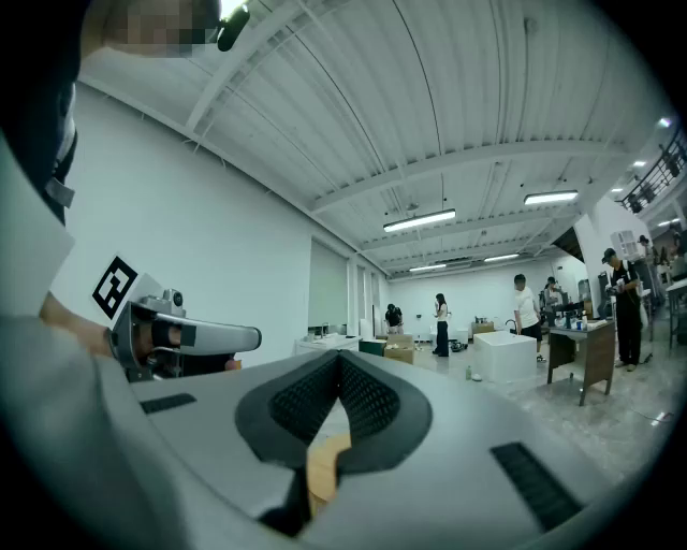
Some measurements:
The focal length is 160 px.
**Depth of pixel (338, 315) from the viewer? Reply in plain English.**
3.35 m or so.

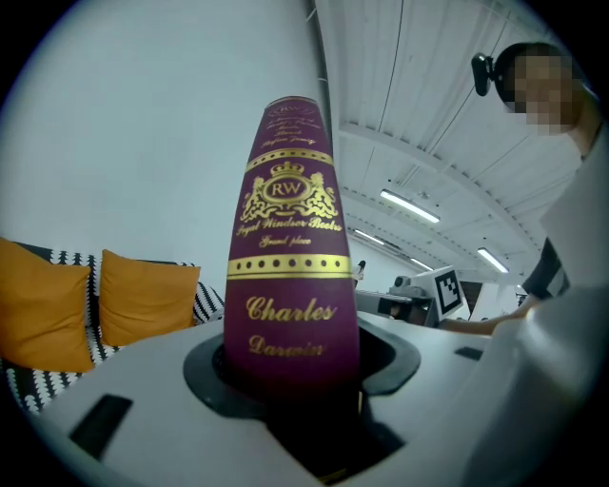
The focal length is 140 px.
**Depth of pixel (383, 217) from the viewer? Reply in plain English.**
3.78 m or so.

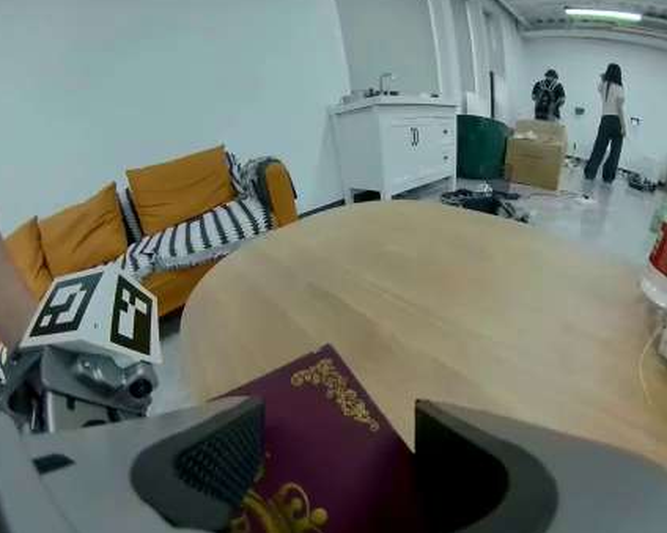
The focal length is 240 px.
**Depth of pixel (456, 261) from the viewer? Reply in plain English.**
0.27 m or so.

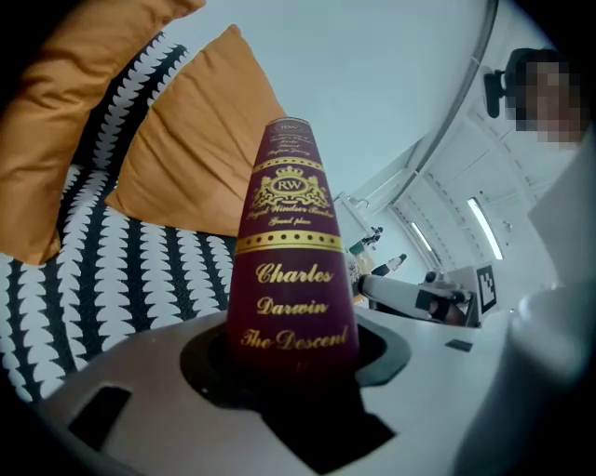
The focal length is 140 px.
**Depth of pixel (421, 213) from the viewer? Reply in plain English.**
3.61 m or so.

